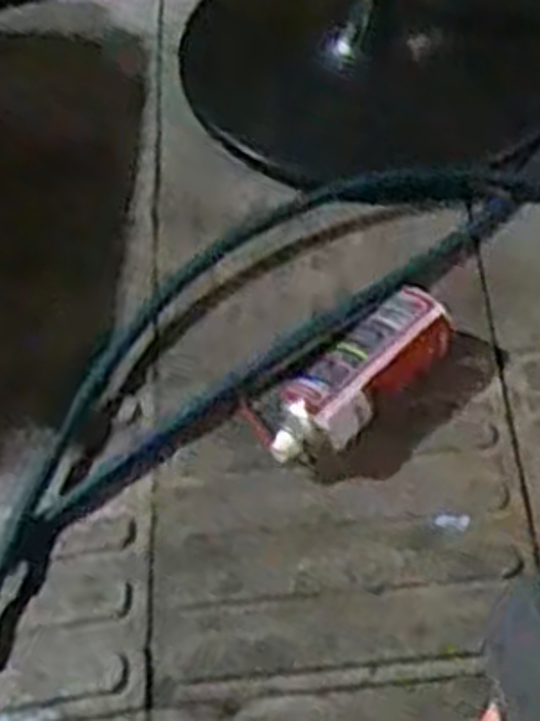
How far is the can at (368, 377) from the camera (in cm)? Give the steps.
Endpoints: (270, 453), (445, 308)
Physical size ~ 18.8 cm
Apparent size = sqrt((445 - 270)**2 + (453 - 308)**2) = 227 px
Focal length ~ 1220 px
Depth = focal length * physical size / apparent size = 1220 * 18.8 / 227 = 101.0 cm
